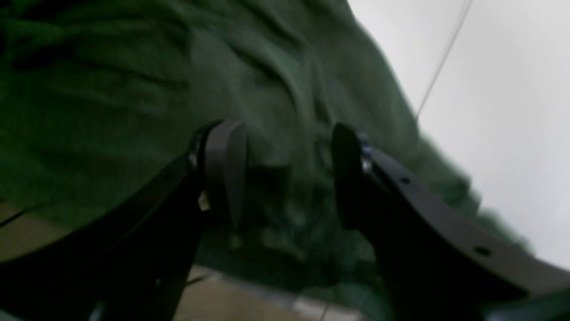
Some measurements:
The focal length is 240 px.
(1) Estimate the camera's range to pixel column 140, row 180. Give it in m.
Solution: About 0.161 meters.
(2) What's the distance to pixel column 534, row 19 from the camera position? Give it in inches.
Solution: About 6.2 inches.
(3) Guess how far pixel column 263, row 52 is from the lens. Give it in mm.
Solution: About 152 millimeters.
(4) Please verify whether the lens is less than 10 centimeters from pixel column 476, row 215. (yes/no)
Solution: No.
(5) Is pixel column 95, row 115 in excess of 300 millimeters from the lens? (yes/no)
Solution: No.
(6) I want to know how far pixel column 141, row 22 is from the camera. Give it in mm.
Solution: About 156 millimeters.
